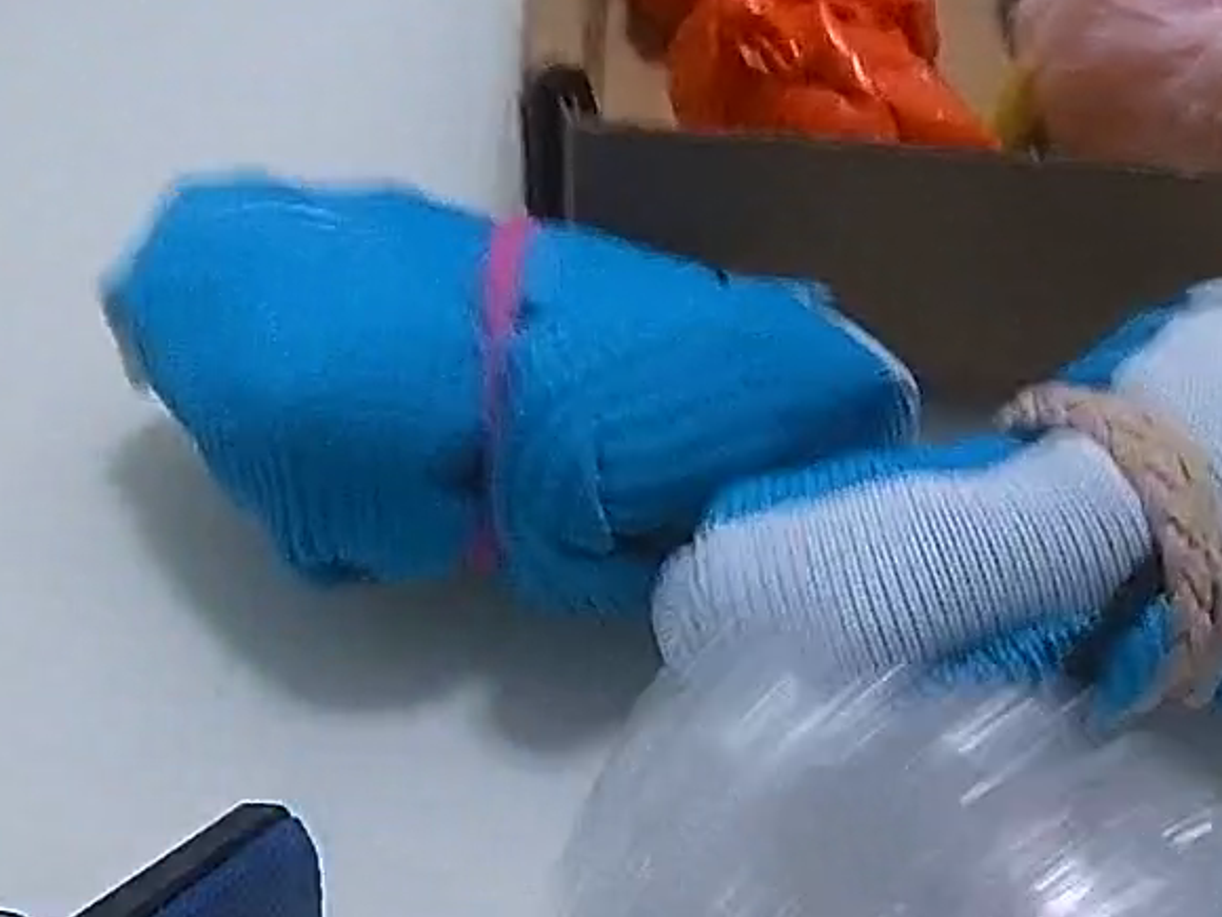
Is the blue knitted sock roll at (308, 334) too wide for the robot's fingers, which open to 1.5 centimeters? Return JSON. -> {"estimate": true}
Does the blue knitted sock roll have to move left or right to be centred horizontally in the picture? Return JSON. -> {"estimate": "right"}
